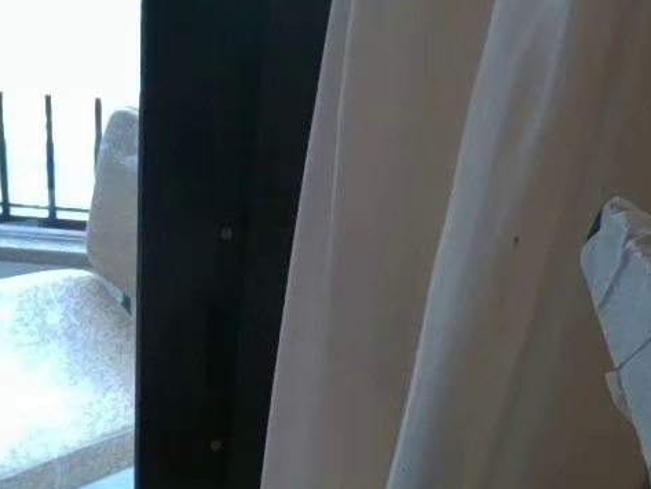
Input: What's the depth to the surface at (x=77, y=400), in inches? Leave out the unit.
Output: 58.3
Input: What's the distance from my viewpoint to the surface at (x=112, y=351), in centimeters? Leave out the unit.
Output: 163.5
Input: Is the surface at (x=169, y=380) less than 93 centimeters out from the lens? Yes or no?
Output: yes
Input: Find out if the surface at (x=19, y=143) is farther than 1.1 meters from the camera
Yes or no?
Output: yes
